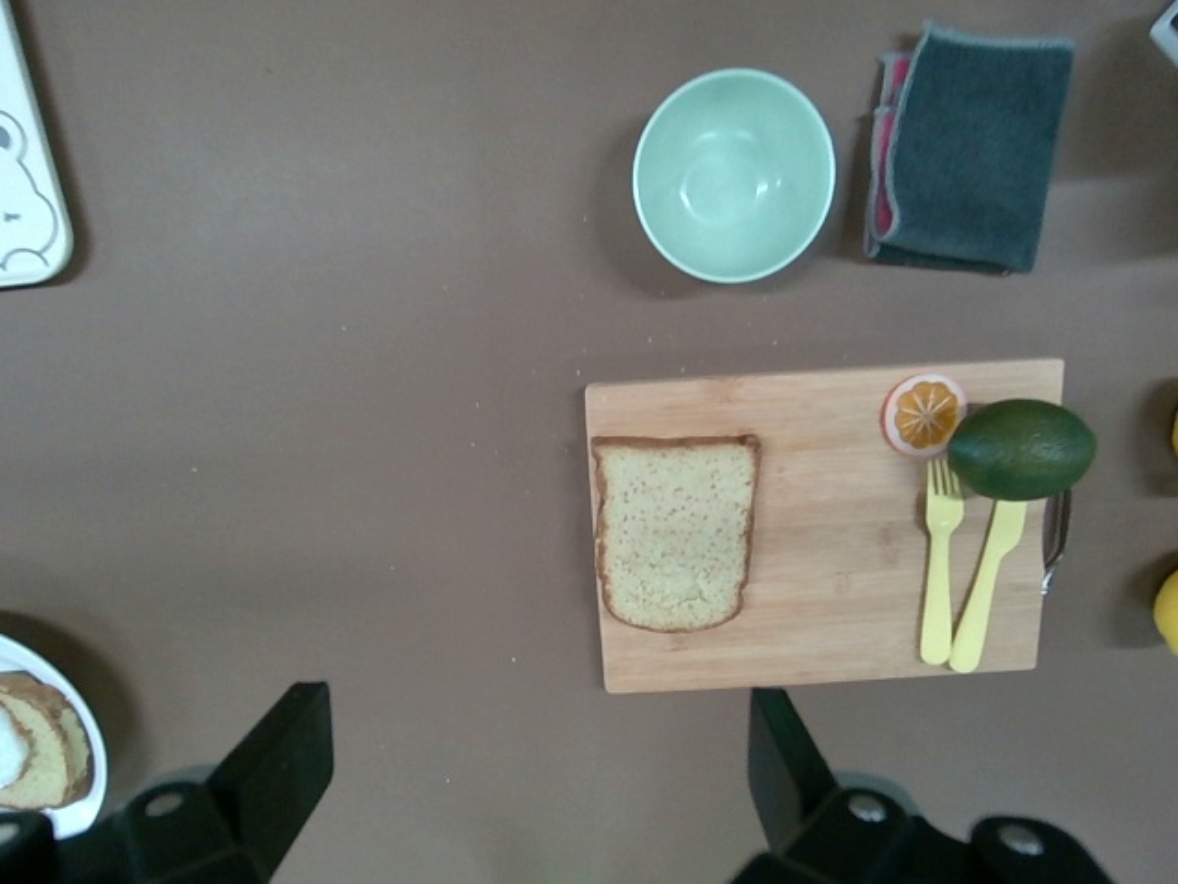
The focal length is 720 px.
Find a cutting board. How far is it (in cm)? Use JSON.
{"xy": [840, 542], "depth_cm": 51.6}
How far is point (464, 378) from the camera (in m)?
0.506
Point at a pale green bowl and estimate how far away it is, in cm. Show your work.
Pixel: (733, 161)
Opposite edges: (734, 69), (734, 282)
Span in the image = 282 - 69 = 213 px
Physical span ~ 12.2 cm
Depth = focal length * physical span / span in the image = 720 * 12.2 / 213 = 41.2 cm
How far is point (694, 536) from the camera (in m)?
0.513
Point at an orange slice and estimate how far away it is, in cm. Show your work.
Pixel: (926, 406)
Opposite edges: (900, 449), (943, 376)
Span in the image = sqrt((943 - 900)**2 + (449 - 376)**2) = 85 px
Physical span ~ 5.7 cm
Depth = focal length * physical span / span in the image = 720 * 5.7 / 85 = 48.3 cm
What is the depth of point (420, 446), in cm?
51.8
